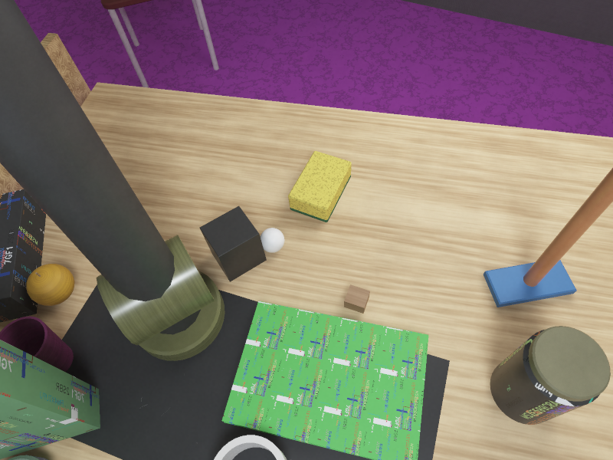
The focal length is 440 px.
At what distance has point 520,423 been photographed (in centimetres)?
56.6

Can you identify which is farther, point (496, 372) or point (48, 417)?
point (496, 372)

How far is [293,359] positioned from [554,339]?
0.32 metres

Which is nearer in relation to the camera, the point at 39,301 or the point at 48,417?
the point at 48,417

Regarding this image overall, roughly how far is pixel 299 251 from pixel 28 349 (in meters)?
0.41

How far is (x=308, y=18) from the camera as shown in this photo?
100.82 inches

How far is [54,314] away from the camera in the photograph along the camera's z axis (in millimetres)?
681

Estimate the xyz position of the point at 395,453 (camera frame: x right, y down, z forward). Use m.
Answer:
(0.109, 0.274, 0.544)

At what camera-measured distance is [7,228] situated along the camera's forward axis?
691 mm

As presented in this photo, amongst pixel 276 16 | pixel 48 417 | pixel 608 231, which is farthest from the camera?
pixel 276 16

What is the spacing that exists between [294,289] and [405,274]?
17.3cm

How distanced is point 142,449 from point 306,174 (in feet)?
1.53

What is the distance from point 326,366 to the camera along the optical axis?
0.60 metres

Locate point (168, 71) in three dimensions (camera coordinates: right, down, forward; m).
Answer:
(-0.736, -0.847, 2.373)

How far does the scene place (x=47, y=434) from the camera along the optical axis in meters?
0.55

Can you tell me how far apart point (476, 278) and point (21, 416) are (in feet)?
2.00

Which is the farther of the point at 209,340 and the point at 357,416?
the point at 209,340

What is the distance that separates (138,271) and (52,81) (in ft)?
0.72

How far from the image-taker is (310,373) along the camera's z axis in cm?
60.0

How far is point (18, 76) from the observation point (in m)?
0.31

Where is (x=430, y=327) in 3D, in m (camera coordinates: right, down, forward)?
(0.178, 0.141, 0.639)

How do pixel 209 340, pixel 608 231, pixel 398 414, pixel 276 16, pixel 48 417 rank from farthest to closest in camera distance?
1. pixel 276 16
2. pixel 608 231
3. pixel 209 340
4. pixel 398 414
5. pixel 48 417

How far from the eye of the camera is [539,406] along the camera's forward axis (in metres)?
0.49
